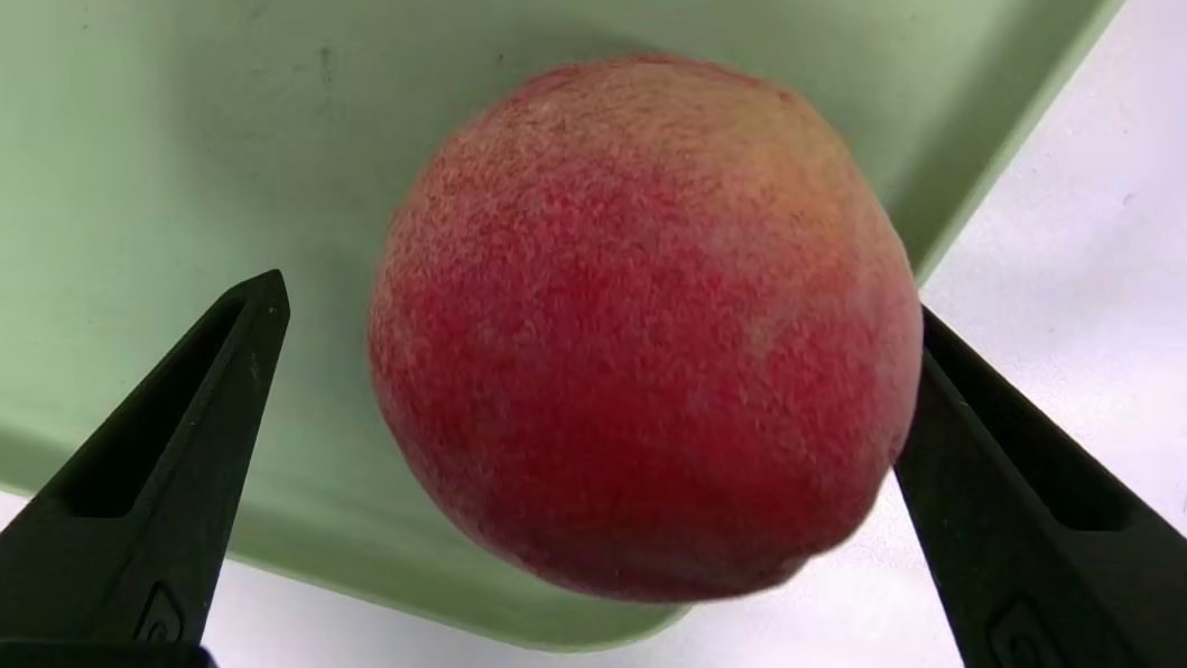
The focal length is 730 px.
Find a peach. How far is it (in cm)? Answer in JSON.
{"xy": [639, 327], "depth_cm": 7.1}
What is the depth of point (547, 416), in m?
0.074
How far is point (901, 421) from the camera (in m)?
0.077
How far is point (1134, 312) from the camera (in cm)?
13.6
